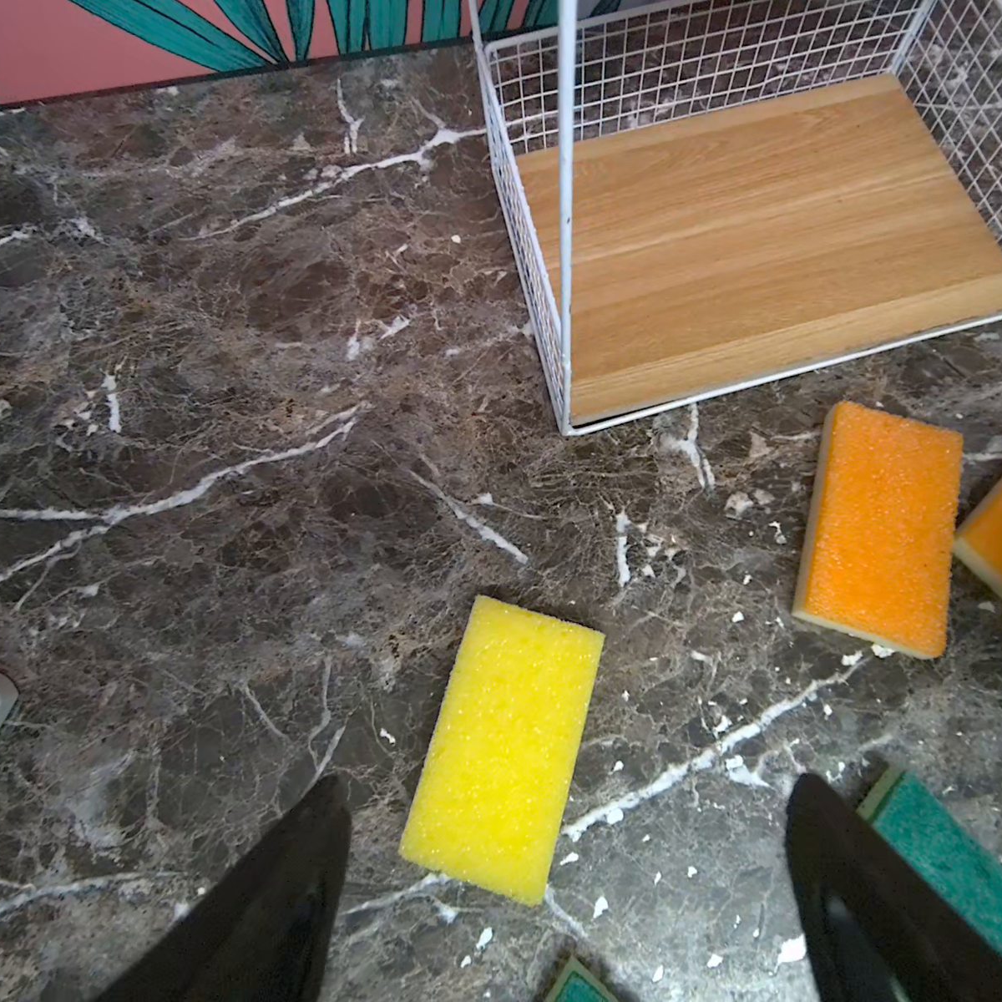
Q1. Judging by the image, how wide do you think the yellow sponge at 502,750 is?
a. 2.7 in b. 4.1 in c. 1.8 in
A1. a.

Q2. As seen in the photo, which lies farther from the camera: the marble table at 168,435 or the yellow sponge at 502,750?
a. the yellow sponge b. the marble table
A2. b.

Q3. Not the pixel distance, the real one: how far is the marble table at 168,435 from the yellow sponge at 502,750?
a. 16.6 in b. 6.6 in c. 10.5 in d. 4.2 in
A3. c.

